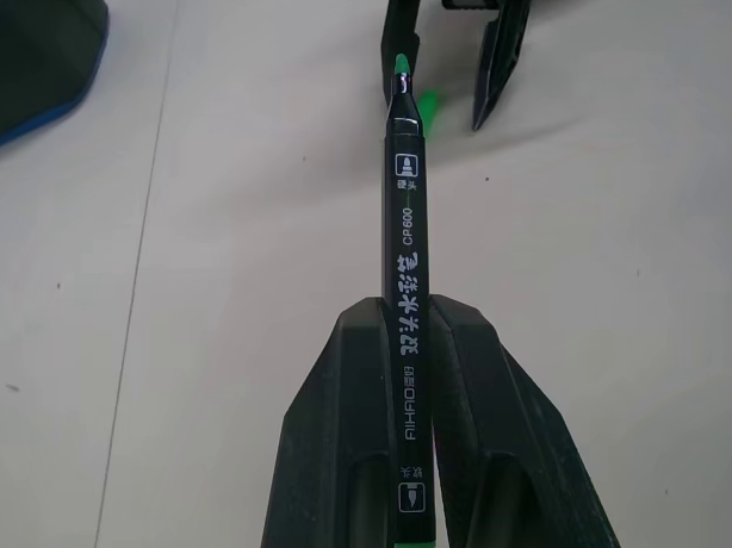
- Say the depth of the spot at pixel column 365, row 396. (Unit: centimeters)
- 6.7 cm.
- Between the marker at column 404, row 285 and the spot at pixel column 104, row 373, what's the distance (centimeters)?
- 25.3 cm.
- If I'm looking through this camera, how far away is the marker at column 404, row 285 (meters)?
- 0.093 m.
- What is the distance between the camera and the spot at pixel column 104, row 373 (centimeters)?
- 27.7 cm.
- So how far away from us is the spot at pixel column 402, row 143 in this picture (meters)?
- 0.104 m.
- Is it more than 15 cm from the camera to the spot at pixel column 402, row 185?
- No.
